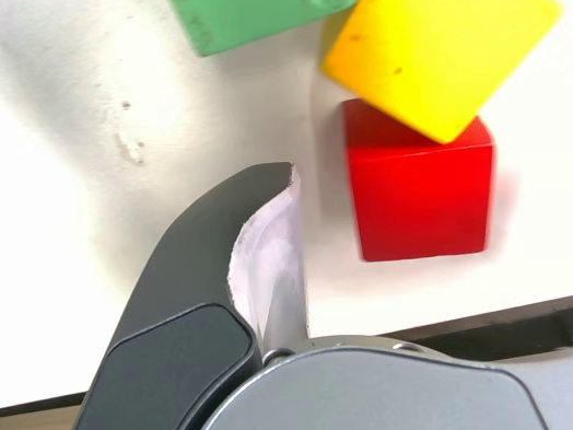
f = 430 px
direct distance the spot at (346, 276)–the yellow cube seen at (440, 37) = 13.0 centimetres
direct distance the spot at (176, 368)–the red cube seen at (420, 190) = 8.6 centimetres
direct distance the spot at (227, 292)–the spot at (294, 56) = 9.3 centimetres
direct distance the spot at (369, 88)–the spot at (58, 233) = 16.4 centimetres
